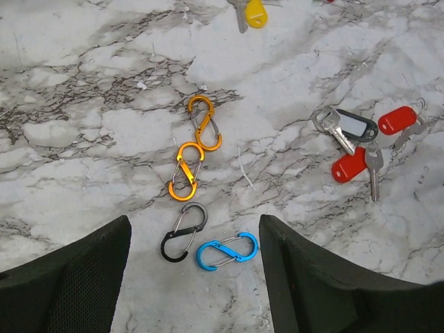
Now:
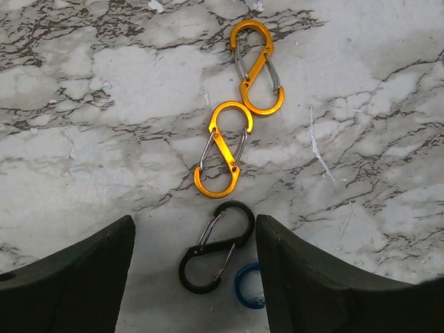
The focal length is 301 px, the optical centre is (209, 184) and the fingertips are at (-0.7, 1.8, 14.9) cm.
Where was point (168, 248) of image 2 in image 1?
[152, 234]
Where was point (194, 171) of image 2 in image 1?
[168, 185]
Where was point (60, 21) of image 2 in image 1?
[81, 93]
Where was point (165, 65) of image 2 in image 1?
[148, 120]
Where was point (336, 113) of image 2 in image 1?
[254, 149]
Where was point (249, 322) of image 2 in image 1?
[208, 282]
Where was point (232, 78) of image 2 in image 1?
[190, 128]
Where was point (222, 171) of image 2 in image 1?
[186, 184]
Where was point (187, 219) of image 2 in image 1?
[165, 215]
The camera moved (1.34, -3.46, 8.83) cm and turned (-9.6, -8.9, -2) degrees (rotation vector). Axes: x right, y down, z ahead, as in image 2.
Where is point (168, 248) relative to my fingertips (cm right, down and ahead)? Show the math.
Match in image 1: (152, 234)
Lens distortion: small
Without the rotation = (152, 234) rotated by (9.6, 8.9, 2) degrees = (199, 181)
Shift in y = 181 − 248 = -67 px
Pixels from centre = 181 − 184 = -3 px
Depth = (focal length × move down − pixels from centre × move ahead) ÷ shift = (301 × (-3.46) − (-3) × 8.83) ÷ (-67) = (-1041.46 − (-26.49)) ÷ (-67) = -1014.97 ÷ (-67) = 15.1 cm
Right of the camera = (x − centre x) × depth ÷ focal length = (168 − 209) × 15.1 ÷ 301 = -2.1 cm
Down from the camera = (y − centre y) × depth ÷ focal length = (248 − 184) × 15.1 ÷ 301 = 3.2 cm
Offset = (right, down, depth) − fingertips = (-2.1, 3.2, 15.1) − (-0.7, 1.8, 14.9) = (-1.4, 1.4, 0.2) cm
Between the fingers? maybe
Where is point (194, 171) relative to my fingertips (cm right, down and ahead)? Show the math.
Match in image 1: (168, 185)
Lens distortion: small
Without the rotation = (168, 185) rotated by (9.6, 8.9, 2) degrees = (216, 134)
Shift in y = 134 − 171 = -37 px
Pixels from centre = 134 − 184 = -50 px
Depth = (focal length × move down − pixels from centre × move ahead) ÷ shift = (301 × (-3.46) − (-50) × 8.83) ÷ (-37) = (-1041.46 − (-441.5)) ÷ (-37) = -599.96 ÷ (-37) = 16.2 cm
Right of the camera = (x − centre x) × depth ÷ focal length = (194 − 209) × 16.2 ÷ 301 = -0.8 cm
Down from the camera = (y − centre y) × depth ÷ focal length = (171 − 184) × 16.2 ÷ 301 = -0.7 cm
Offset = (right, down, depth) − fingertips = (-0.8, -0.7, 16.2) − (-0.7, 1.8, 14.9) = (-0.1, -2.5, 1.3) cm
Between the fingers? no
